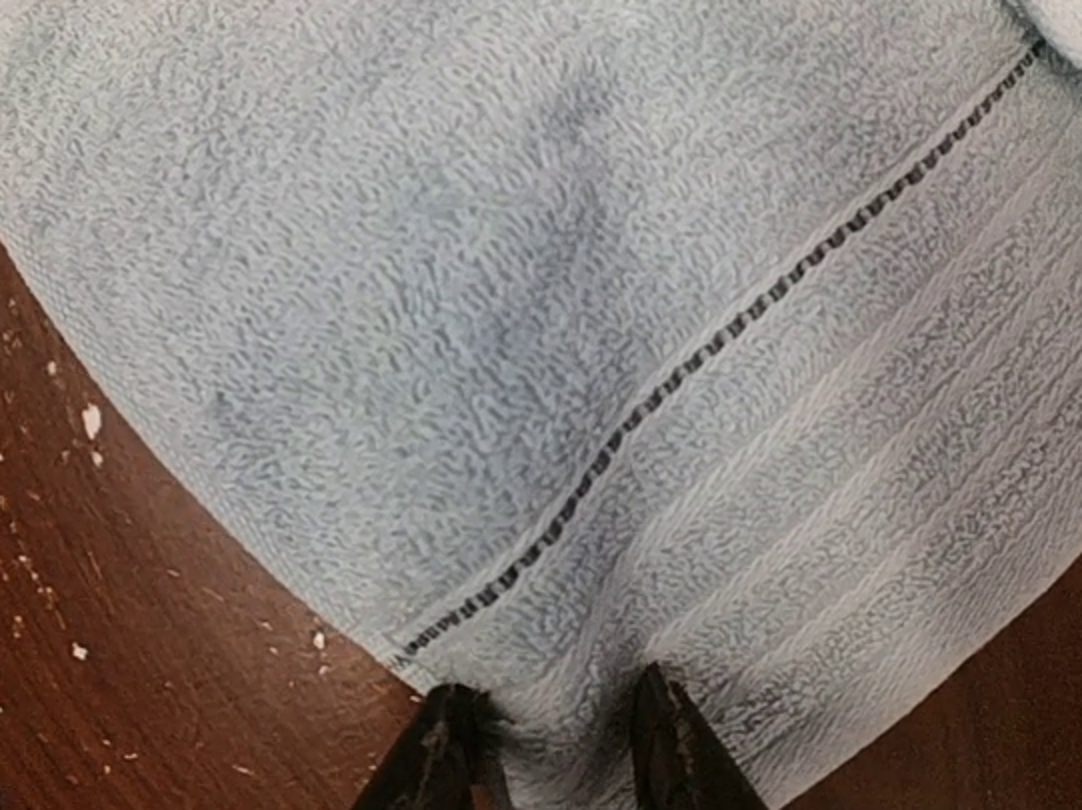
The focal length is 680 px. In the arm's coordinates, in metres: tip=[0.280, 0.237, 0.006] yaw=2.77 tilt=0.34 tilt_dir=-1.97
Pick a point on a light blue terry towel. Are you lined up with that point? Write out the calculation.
Light blue terry towel: pixel (619, 273)
Going straight down, the gripper lands at: (556, 717)
Error right in the image ≈ 0.009 m
Error up in the image ≈ 0.066 m
Image right, in the arm's axes = (cos(yaw), sin(yaw)) = (cos(2.77), sin(2.77)) = (-0.932, 0.363)
Image up, in the arm's axes = (-sin(yaw), cos(yaw)) = (-0.363, -0.932)
Move = error right · image right + error up · image up = 0.009 · (-0.932, 0.363) + 0.066 · (-0.363, -0.932) = (-0.032, -0.058) m
New position = tip + move = (0.280, 0.237) + (-0.032, -0.058) = (0.248, 0.179) m
Distance to move = √((-0.032)² + (-0.058)²) = 0.066 m
Lined up (within 0.02 m)? 0.066 ≥ 0.02, so no
